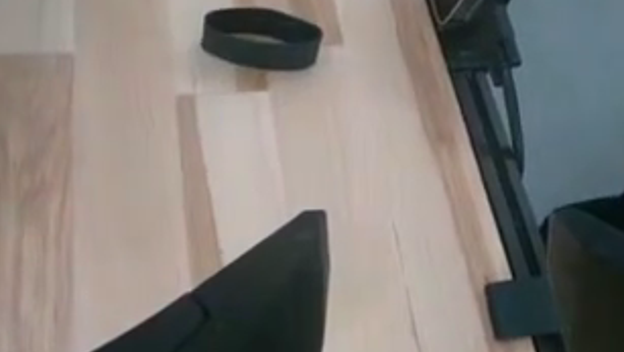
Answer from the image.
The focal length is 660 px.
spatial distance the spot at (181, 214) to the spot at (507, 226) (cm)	15.2
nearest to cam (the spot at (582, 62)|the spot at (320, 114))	spot at (320, 114)
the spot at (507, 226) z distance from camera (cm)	31.5
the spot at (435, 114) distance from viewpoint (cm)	33.7
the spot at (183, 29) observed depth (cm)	33.3
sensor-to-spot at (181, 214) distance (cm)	29.2
